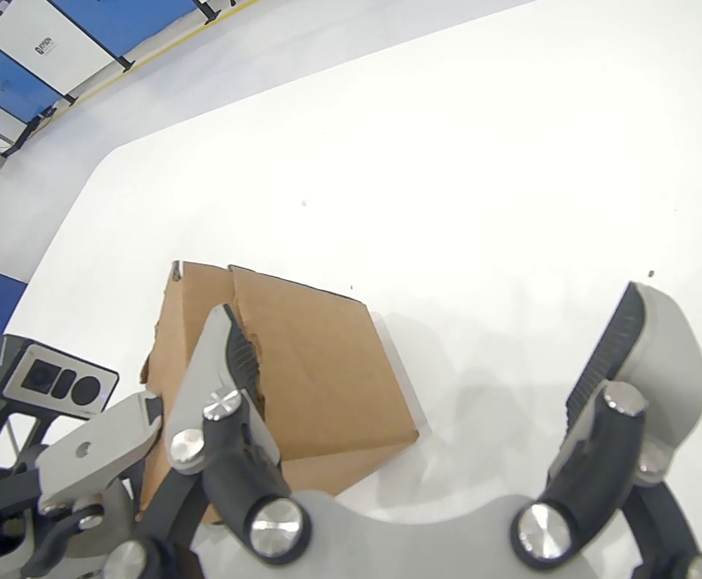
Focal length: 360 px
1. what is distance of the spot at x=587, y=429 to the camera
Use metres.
Roughly 0.070m.
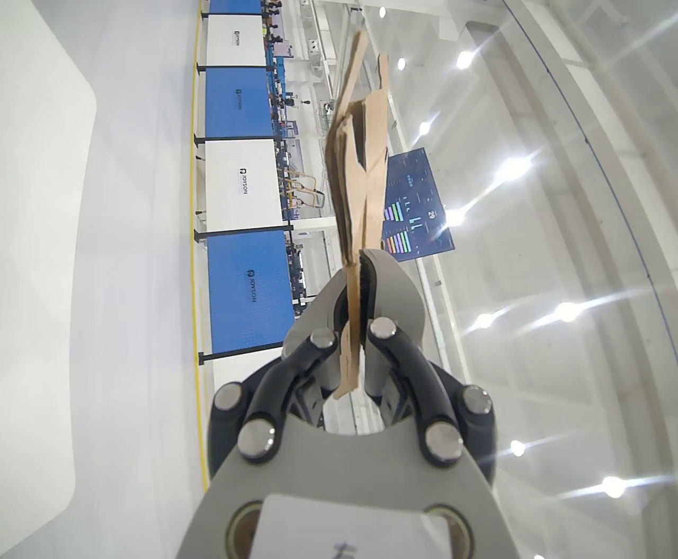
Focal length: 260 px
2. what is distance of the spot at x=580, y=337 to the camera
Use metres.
Roughly 3.032m.
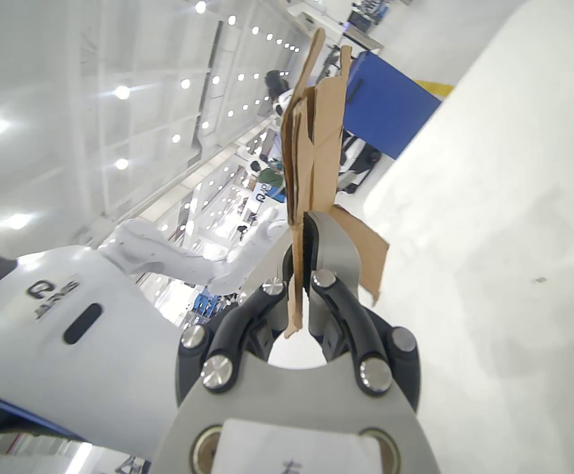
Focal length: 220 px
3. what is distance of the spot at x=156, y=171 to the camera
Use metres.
Roughly 5.107m.
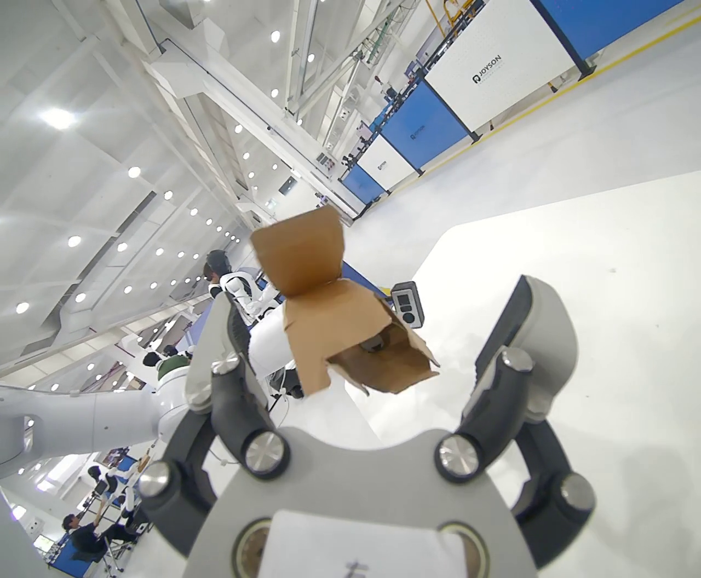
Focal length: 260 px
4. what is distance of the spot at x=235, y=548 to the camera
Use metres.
Roughly 0.045m.
